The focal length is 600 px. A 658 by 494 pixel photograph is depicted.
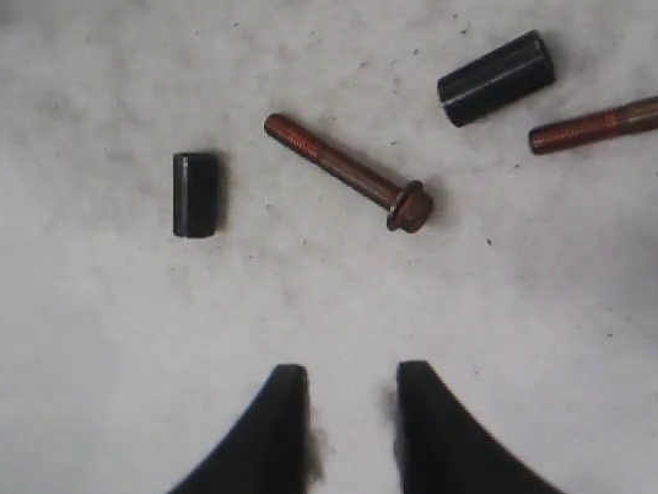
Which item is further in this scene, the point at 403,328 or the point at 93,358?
the point at 93,358

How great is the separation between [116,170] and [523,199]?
18.7 centimetres

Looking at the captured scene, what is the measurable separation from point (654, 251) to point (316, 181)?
0.125 m

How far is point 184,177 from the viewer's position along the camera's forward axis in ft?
0.825

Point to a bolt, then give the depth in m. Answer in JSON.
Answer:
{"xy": [348, 173], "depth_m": 0.224}

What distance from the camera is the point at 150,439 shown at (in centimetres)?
31.9

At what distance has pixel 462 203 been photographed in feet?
0.713

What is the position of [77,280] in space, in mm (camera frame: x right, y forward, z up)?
(-129, 316, -17)

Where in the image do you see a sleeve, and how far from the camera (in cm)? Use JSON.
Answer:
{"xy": [197, 192], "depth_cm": 25.3}

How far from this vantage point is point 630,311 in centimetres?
20.0

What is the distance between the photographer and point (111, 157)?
0.941ft

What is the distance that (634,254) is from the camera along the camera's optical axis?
19.6 centimetres

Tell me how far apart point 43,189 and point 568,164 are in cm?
25.2

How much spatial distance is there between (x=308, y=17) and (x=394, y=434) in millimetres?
170

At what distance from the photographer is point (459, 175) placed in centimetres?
21.5

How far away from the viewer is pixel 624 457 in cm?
21.2

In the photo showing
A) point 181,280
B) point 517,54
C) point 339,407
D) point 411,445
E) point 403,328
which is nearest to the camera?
point 411,445

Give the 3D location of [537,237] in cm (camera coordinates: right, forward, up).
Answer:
(7.3, 20.8, 0.3)

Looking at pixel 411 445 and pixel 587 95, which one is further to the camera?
pixel 587 95
